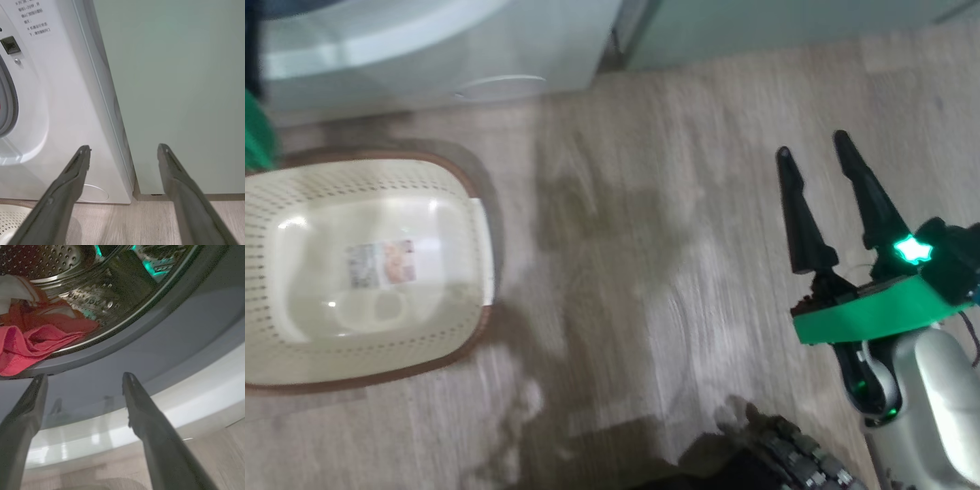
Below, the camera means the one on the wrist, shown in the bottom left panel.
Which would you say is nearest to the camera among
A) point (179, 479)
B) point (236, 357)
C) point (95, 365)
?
point (179, 479)

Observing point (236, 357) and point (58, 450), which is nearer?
point (236, 357)

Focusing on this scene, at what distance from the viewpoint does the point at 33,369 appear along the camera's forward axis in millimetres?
214

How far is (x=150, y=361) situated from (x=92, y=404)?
0.068 metres

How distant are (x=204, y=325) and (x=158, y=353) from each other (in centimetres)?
4.5

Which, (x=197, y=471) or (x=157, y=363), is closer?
(x=197, y=471)

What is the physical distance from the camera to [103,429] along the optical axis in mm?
221

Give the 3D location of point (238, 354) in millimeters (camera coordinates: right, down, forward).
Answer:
(82, -10, 150)

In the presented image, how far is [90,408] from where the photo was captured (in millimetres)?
183

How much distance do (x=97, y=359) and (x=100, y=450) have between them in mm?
111

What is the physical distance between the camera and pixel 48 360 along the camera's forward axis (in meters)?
0.227

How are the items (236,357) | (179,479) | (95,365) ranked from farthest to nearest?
(95,365)
(236,357)
(179,479)

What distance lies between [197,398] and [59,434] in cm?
15.1

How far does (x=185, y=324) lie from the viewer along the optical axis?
16.5cm

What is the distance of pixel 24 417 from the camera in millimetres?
76

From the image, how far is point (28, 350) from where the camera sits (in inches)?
8.23

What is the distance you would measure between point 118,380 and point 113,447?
0.098m

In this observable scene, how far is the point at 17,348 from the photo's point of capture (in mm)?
202

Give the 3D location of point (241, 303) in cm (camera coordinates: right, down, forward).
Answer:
(7.3, -4.0, 12.8)

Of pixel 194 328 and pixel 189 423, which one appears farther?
pixel 189 423

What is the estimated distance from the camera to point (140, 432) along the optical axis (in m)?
0.084

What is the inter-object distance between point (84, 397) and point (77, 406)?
1.2 cm

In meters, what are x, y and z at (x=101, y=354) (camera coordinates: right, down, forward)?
(-0.025, -0.016, 0.219)
